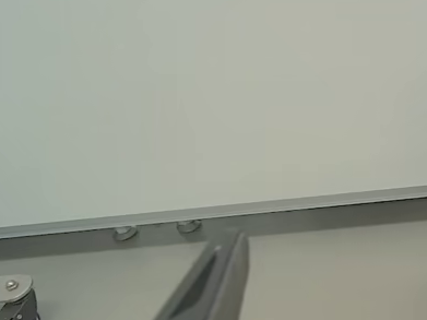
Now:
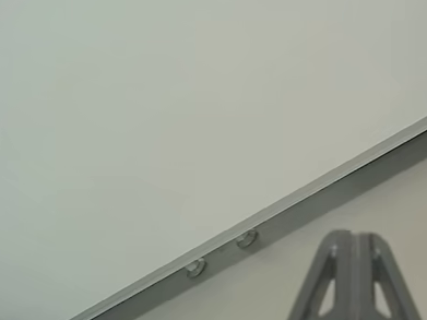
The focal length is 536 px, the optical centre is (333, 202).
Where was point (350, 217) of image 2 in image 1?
[293, 246]
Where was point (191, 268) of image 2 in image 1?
[121, 231]
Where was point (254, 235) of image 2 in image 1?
[198, 226]
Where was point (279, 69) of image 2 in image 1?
[295, 86]
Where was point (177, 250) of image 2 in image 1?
[116, 209]
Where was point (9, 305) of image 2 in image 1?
out of view
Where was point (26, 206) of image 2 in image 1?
out of view
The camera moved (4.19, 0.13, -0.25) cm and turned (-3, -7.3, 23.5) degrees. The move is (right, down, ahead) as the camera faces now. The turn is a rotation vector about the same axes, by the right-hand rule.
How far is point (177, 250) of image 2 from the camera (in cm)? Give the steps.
Match in image 1: (116, 209)
Lens distortion: small
Corrected for the turn = (116, 209) rotated by (3, 7.3, -23.5) degrees = (205, 251)
Shift in x = 205 - 177 = 28 px
Pixels from centre = 205 - 333 = -128 px
Depth = (focal length × move right - pixels from centre × move ahead) / shift = (536 × 4.19 - (-128) × (-0.25)) / 28 = (2245.84 - 32) / 28 = 2213.84 / 28 = 79.1 cm
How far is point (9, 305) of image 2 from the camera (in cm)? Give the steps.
Match in image 1: out of view, so can't triangulate
Estimated depth ≈ 80.7 cm
